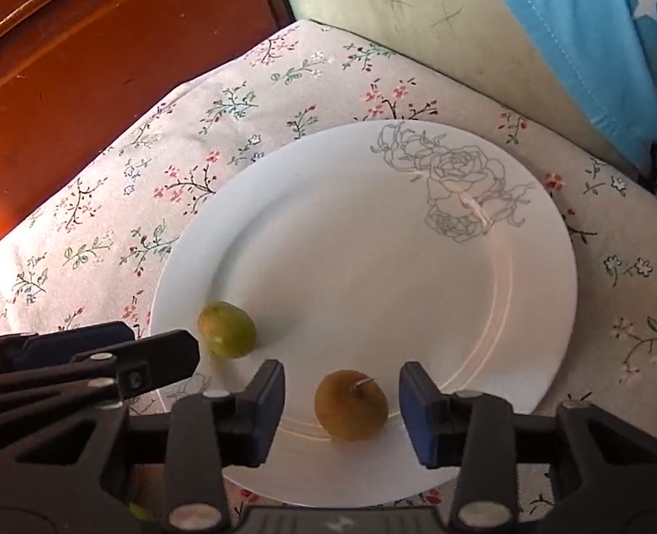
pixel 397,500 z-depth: 172 millimetres
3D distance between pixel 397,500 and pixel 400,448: 21 millimetres
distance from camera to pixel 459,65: 280 millimetres
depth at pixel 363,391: 170 millimetres
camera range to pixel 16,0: 254 millimetres
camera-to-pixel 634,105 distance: 200 millimetres
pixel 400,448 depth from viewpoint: 174 millimetres
